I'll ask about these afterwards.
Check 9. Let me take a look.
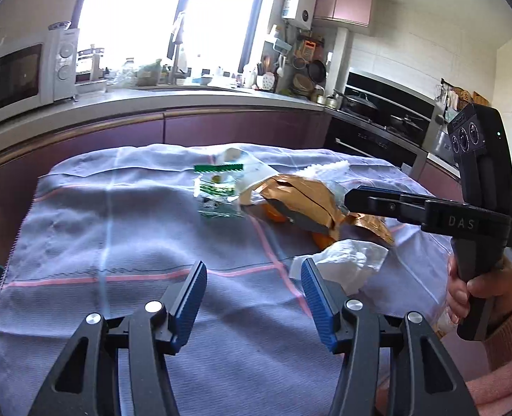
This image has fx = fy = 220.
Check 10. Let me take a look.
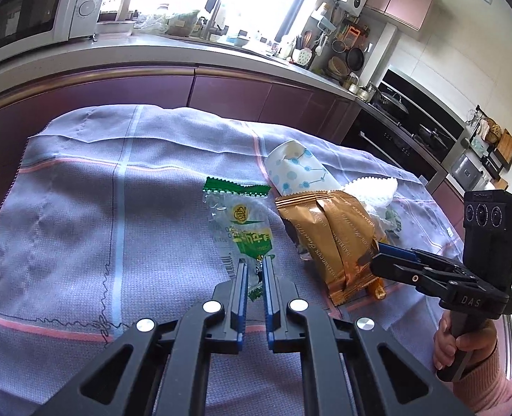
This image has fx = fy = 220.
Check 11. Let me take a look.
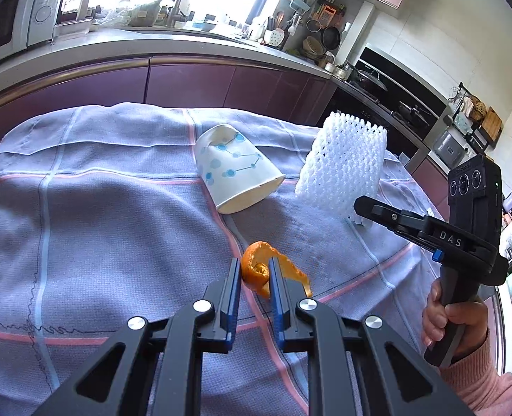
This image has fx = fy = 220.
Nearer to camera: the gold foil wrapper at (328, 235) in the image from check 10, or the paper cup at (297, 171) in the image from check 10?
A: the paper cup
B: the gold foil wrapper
B
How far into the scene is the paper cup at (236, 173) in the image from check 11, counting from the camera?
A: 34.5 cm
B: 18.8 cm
B
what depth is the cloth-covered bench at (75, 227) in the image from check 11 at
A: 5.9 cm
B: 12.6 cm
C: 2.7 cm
B
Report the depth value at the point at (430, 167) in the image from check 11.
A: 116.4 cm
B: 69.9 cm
A
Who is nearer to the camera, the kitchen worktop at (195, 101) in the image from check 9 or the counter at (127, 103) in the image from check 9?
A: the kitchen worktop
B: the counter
B
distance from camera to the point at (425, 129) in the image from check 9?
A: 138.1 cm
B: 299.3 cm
A
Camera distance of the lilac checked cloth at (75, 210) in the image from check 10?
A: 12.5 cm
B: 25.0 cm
A
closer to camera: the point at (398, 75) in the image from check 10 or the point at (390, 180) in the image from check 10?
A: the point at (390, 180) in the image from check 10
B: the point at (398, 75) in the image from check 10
A
